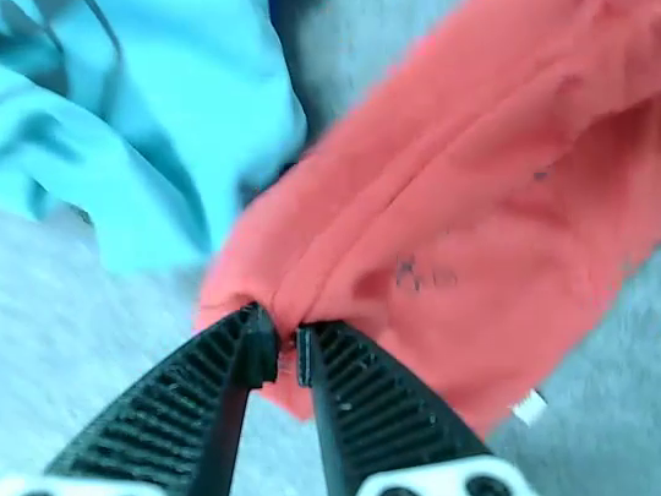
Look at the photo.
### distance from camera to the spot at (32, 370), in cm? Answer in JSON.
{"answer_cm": 30.1}

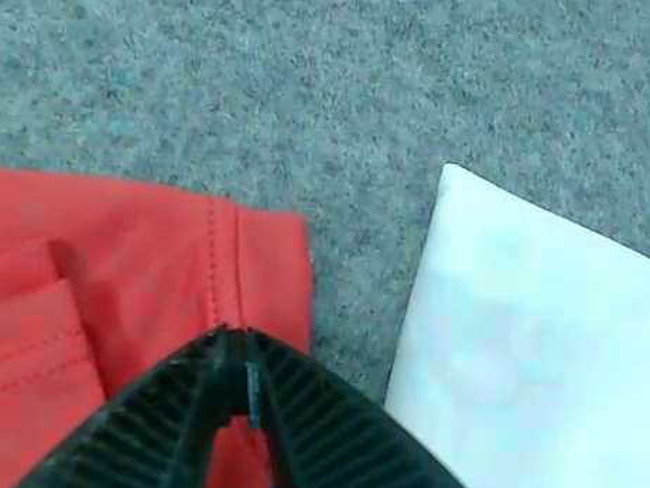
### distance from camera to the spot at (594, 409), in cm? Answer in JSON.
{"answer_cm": 18.7}

